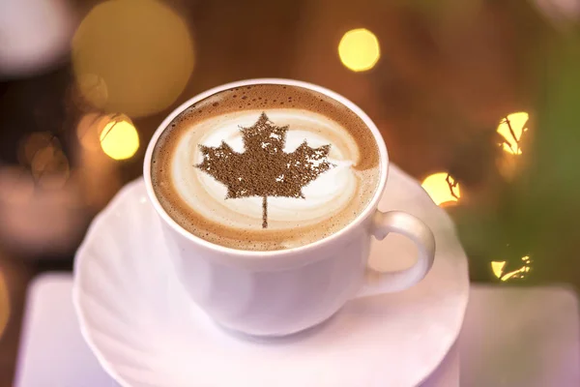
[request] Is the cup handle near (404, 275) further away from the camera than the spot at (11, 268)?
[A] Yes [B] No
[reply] [B] No
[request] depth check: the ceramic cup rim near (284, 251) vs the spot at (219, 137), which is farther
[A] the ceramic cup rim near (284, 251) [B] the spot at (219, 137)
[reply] [B] the spot at (219, 137)
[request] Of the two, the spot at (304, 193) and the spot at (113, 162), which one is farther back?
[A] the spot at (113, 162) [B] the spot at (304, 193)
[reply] [A] the spot at (113, 162)
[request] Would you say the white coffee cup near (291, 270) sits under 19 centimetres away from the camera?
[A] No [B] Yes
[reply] [A] No
